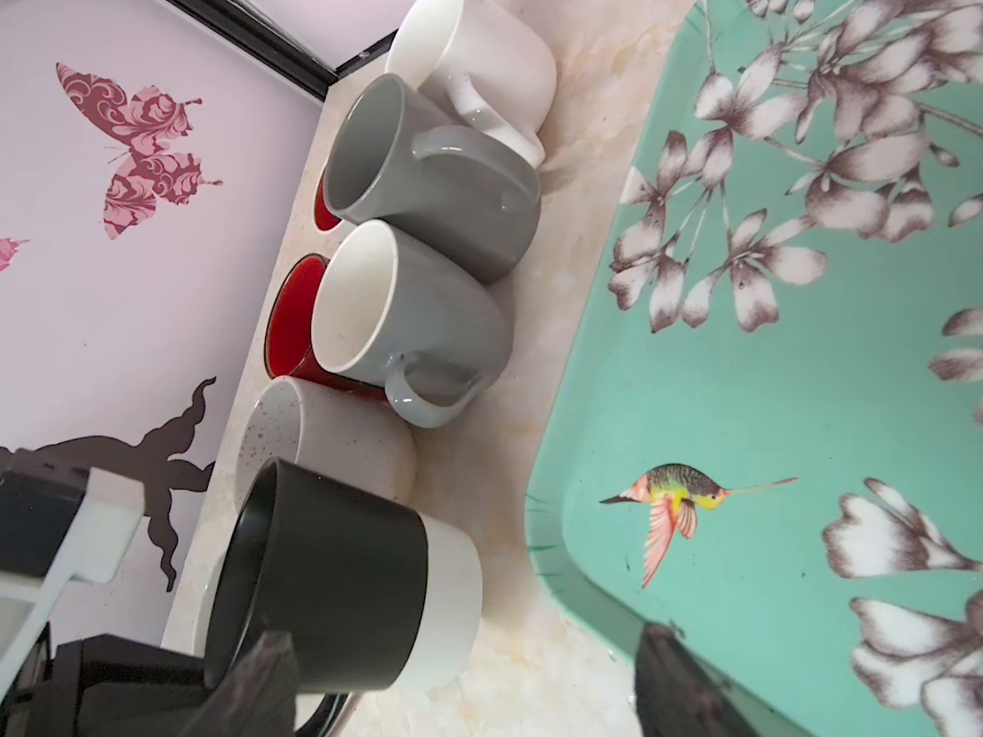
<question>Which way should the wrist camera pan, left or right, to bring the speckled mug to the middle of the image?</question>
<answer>left</answer>
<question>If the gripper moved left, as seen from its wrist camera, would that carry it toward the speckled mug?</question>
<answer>yes</answer>
